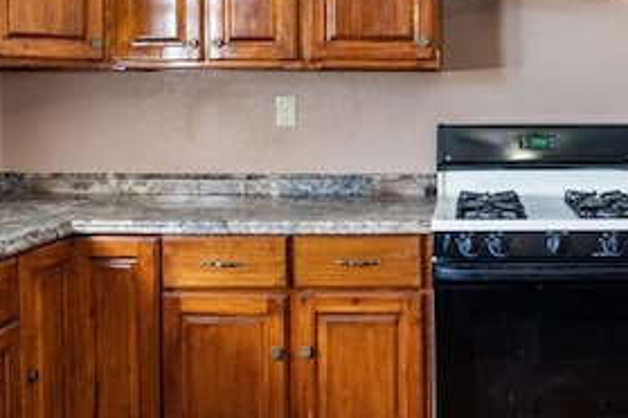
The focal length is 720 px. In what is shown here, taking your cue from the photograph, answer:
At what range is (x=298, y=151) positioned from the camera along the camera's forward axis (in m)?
2.82

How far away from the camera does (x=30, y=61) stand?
2.46 metres

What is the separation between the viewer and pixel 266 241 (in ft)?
7.57

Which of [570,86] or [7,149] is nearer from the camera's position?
[570,86]

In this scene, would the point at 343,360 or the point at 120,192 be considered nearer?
the point at 343,360

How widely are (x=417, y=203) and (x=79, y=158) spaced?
4.37ft

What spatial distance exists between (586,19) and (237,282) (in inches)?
61.3

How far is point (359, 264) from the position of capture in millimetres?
2258

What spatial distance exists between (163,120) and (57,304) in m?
0.84

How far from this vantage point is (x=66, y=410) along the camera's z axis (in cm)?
246

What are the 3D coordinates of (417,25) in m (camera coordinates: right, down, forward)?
(0.34, -0.61, 2.33)

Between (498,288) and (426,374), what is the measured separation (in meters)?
0.35

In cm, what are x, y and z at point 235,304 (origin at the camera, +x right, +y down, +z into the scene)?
(-22, 28, 234)

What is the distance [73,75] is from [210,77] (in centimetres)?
53

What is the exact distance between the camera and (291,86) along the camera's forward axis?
2786 millimetres

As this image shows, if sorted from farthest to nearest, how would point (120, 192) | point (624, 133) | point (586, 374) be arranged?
point (120, 192) > point (624, 133) > point (586, 374)

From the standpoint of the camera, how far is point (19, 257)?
2182 mm

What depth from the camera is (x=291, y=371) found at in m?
2.33

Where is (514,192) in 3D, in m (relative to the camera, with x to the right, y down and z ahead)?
(0.74, -0.06, 2.60)

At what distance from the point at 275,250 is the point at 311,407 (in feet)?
1.60

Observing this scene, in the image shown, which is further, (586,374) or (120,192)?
(120,192)

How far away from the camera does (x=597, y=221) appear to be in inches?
81.3

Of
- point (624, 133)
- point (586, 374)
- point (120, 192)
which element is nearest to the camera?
point (586, 374)
